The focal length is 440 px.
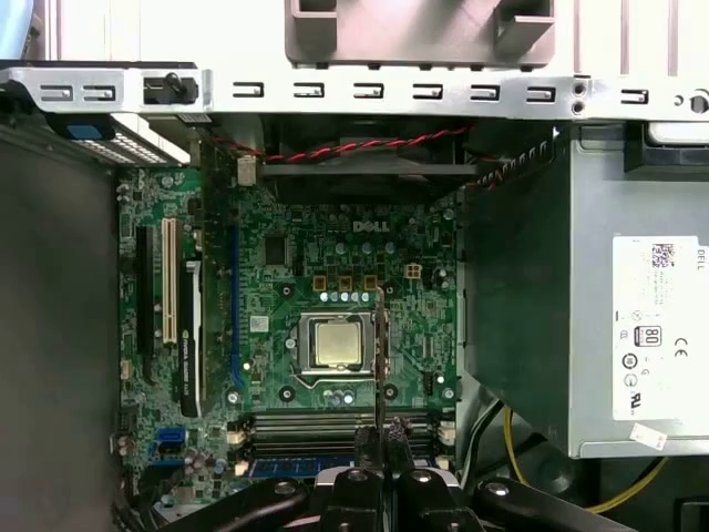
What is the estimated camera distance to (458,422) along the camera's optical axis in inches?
13.21

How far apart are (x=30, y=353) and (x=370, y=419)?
0.212m

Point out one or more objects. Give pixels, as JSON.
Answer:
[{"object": "memory stick", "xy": [382, 355]}]

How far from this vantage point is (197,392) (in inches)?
9.74

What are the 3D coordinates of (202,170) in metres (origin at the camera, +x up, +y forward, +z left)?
(0.057, 0.246, 0.085)

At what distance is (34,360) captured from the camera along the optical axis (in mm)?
229

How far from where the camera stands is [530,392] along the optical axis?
0.222 m

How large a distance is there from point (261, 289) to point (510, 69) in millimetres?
253

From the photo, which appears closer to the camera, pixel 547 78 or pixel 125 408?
pixel 547 78

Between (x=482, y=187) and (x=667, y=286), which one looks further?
(x=482, y=187)

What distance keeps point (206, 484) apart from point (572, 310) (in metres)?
0.277

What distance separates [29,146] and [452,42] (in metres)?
0.286

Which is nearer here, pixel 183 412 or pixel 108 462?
pixel 183 412

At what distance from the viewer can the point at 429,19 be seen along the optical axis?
328 mm

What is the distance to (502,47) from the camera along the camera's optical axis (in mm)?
326

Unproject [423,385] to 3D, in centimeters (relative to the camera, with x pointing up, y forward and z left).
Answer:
(-8.3, 32.3, -5.2)

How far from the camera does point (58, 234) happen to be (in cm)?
25.0

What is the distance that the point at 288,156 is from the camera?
0.580 feet
